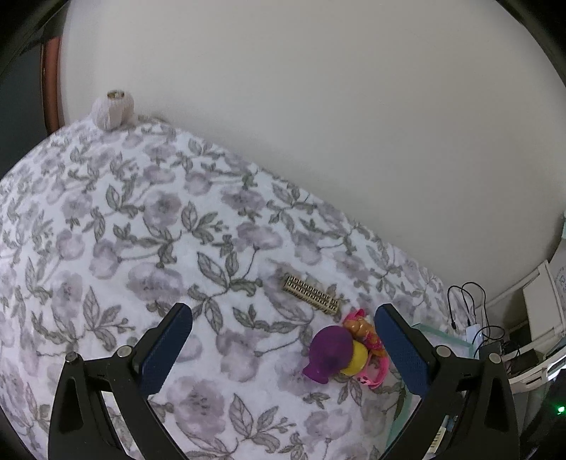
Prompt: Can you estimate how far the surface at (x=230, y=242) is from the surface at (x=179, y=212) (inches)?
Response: 3.6 inches.

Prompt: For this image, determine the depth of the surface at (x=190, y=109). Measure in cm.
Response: 40.4 centimeters.

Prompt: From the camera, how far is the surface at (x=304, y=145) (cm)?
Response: 38.9 centimeters.

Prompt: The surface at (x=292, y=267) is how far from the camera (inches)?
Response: 12.2 inches.

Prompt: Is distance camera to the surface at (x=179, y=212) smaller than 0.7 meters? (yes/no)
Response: Yes.

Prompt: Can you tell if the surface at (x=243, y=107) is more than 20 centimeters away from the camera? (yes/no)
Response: Yes.

